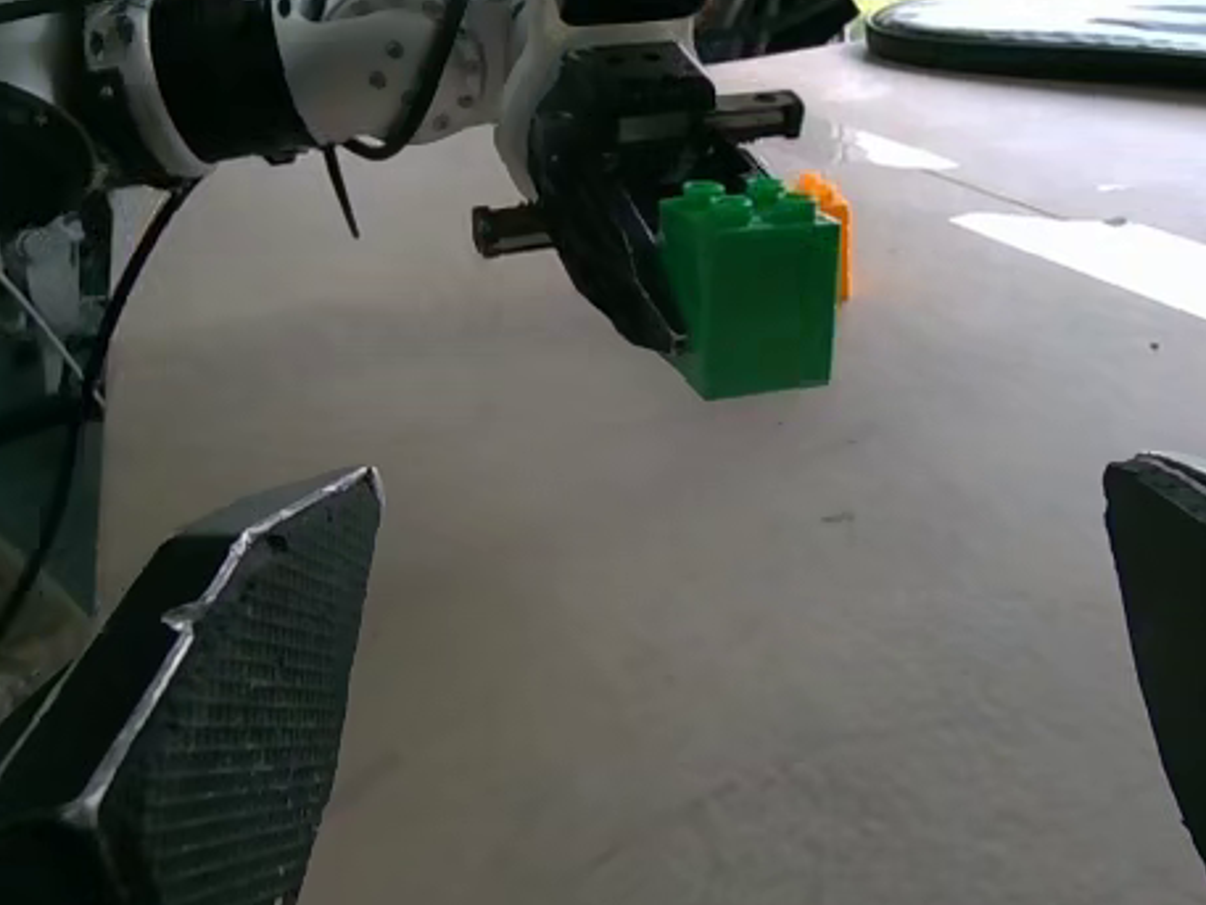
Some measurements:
The green cube at (753, 259) — depth (metres)? No need to be exact.
Estimated at 0.23 meters.
The green cube at (753, 259): how wide (metres)? No need to be exact.
Close to 0.04 meters.
